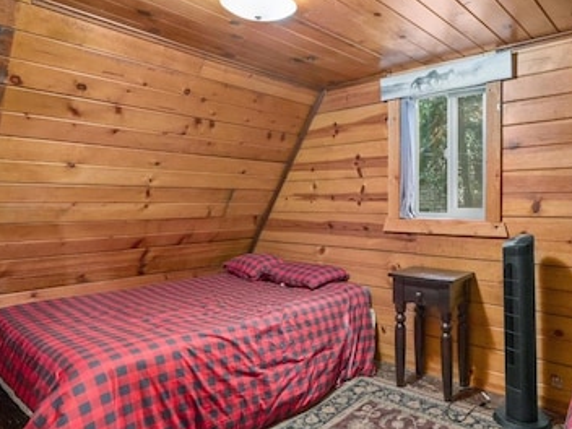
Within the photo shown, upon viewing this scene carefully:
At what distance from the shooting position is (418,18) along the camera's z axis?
80.6 inches

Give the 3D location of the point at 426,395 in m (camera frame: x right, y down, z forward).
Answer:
(0.82, 1.05, 2.59)

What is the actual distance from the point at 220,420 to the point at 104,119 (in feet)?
5.28

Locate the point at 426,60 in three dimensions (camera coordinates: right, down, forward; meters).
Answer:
(0.86, -0.94, 2.70)

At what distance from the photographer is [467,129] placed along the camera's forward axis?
9.06 feet

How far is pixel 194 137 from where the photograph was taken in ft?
9.52

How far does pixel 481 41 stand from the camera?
2.34 meters

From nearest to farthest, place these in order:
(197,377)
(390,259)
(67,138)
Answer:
(197,377), (67,138), (390,259)

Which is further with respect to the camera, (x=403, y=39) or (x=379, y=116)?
(x=379, y=116)

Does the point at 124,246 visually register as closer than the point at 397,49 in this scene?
No

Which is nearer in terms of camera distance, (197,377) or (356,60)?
(197,377)

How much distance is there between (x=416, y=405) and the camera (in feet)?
8.14

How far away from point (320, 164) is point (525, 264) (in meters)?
1.71

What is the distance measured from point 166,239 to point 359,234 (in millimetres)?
1379

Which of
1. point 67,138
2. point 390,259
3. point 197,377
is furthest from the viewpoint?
point 390,259

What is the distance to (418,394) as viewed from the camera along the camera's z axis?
262 centimetres

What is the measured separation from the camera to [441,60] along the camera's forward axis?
2.66 meters

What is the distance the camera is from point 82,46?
7.10 ft

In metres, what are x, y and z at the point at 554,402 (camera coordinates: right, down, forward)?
(1.45, 1.01, 2.33)

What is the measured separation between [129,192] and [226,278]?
101cm

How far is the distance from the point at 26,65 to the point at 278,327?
66.1 inches

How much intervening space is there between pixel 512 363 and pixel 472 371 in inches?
21.2

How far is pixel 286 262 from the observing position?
3530 millimetres
